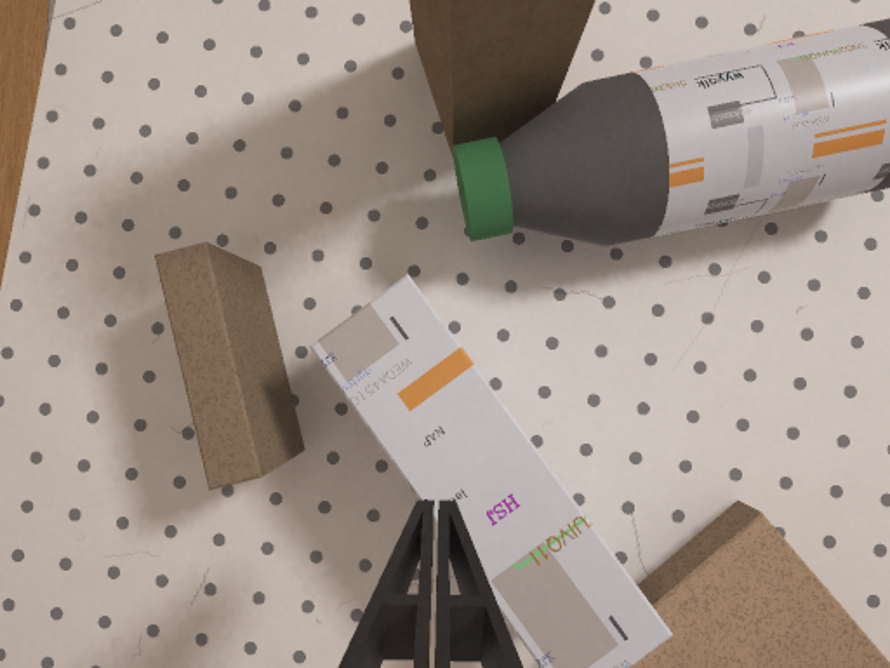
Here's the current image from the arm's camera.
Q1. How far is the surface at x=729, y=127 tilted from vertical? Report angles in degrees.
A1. 81

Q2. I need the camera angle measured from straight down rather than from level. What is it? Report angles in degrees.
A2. 2

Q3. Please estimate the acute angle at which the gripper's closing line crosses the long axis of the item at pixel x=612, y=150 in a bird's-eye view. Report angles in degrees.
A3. 13

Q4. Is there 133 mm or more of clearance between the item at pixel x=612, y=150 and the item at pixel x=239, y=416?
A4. No.

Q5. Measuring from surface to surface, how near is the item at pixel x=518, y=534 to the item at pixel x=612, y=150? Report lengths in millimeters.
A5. 23

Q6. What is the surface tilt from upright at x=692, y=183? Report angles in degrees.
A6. 52

